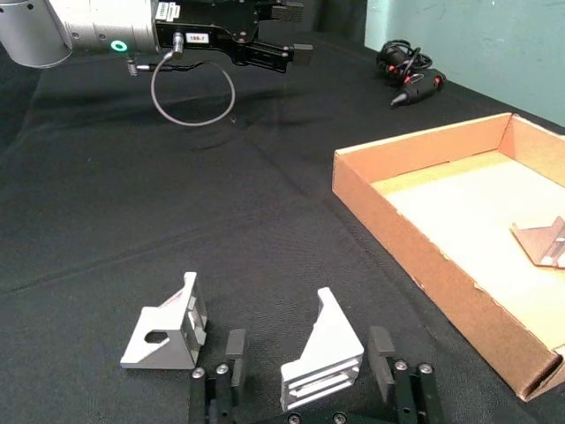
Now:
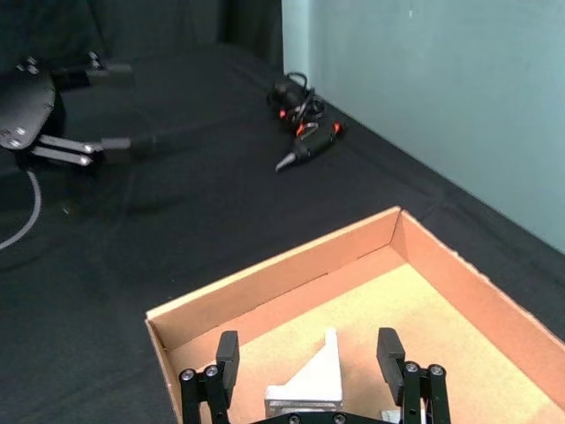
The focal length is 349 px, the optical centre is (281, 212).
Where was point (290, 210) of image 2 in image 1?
[408, 129]
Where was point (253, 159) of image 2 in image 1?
[368, 100]
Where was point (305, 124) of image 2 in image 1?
[411, 76]
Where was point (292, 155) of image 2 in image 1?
[404, 94]
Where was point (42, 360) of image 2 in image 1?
[249, 191]
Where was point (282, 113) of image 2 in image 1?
[391, 67]
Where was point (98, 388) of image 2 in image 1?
[294, 206]
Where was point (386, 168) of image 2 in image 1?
[483, 109]
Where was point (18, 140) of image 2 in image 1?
[243, 38]
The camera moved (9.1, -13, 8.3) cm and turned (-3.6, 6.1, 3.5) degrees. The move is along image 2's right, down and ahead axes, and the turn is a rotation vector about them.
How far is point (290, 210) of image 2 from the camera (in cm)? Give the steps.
Same point in image 1: (408, 129)
Lens distortion: small
With the camera's turn undone = (408, 129) rotated by (3.6, -6.1, -3.5) degrees = (363, 102)
Disparity in y = 102 − 210 = -108 px
Pixels from centre = 102 − 212 = -110 px
Depth = (focal length × move down − pixels from centre × move ahead) ÷ disparity = (349 × (-13) − (-110) × 8.3) ÷ (-108) = (-4537 − (-913)) ÷ (-108) = -3624 ÷ (-108) = 33.6 cm
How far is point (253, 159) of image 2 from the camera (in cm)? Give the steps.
Same point in image 1: (368, 100)
Lens distortion: small
With the camera's turn undone = (368, 100) rotated by (3.6, -6.1, -3.5) degrees = (323, 74)
Disparity in y = 74 − 159 = -85 px
Pixels from centre = 74 − 212 = -138 px
Depth = (focal length × move down − pixels from centre × move ahead) ÷ disparity = (349 × (-13) − (-138) × 8.3) ÷ (-85) = (-4537 − (-1145.4)) ÷ (-85) = -3391.6 ÷ (-85) = 39.9 cm
